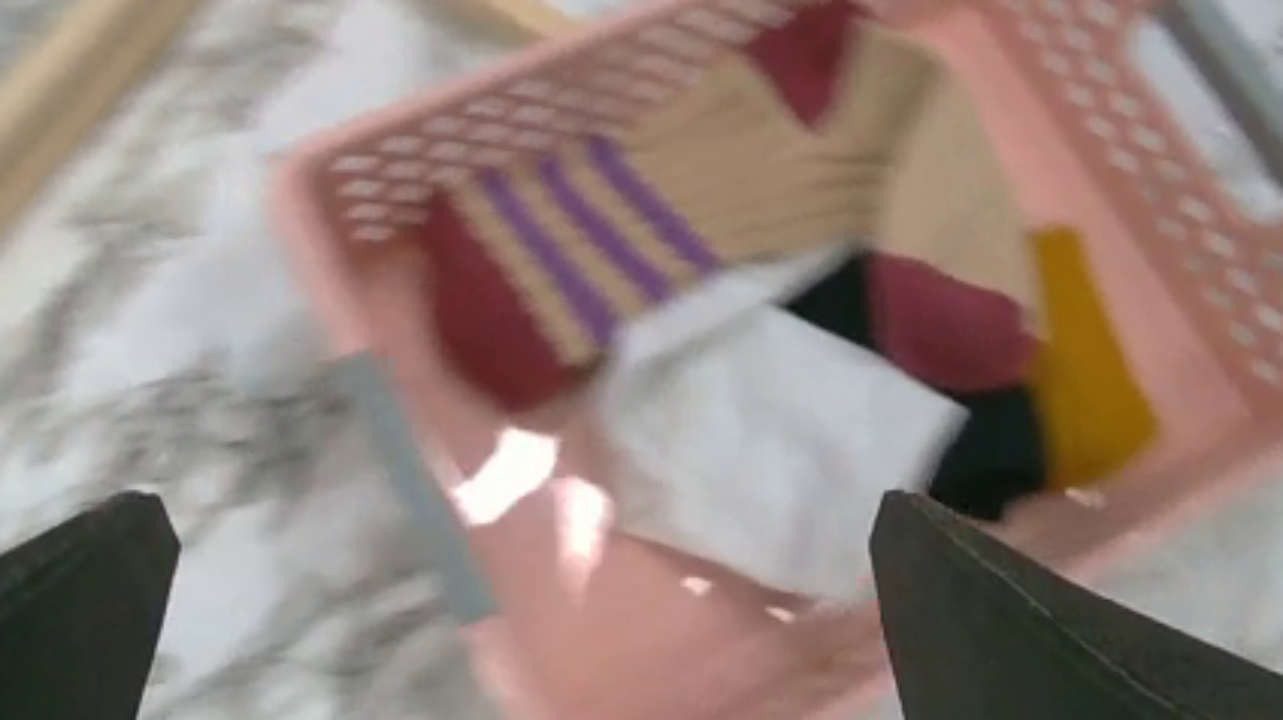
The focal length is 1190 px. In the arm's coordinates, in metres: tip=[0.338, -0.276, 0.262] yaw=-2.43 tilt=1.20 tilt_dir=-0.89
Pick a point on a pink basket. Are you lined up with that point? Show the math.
Pink basket: at (649, 676)
Spot straight below the gripper: (510, 652)
Gap right in the picture ≈ 0.045 m
Gap up in the picture ≈ 0.001 m
Picture right, in the arm's axes = (cos(yaw), sin(yaw)) = (cos(-2.43), sin(-2.43)) = (-0.757, -0.653)
Picture up, in the arm's axes = (-sin(yaw), cos(yaw)) = (0.653, -0.757)
Move = gap right * picture right + gap up * picture up = 0.045 * (-0.757, -0.653) + 0.001 * (0.653, -0.757) = (-0.033, -0.030) m
Target = tip + move = (0.338, -0.276) + (-0.033, -0.030) = (0.305, -0.306) m
Length of the move = sqrt((-0.033)^2 + (-0.030)^2) = 0.045 m
Lined up (within 0.02 m)? 0.045 >= 0.02, so no
